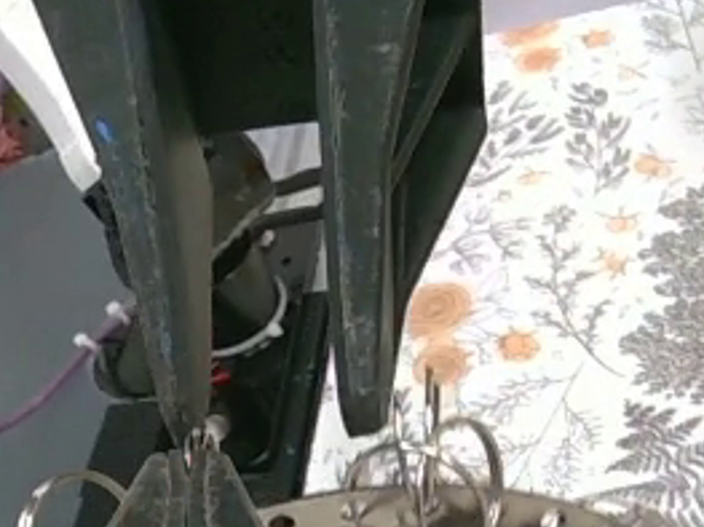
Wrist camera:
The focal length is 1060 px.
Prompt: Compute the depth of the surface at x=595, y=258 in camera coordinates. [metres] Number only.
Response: 0.565

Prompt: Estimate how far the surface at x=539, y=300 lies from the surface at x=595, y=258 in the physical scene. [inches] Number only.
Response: 1.5

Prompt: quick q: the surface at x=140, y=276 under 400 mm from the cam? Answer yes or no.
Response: Yes.

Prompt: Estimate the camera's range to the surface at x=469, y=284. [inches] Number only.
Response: 22.8

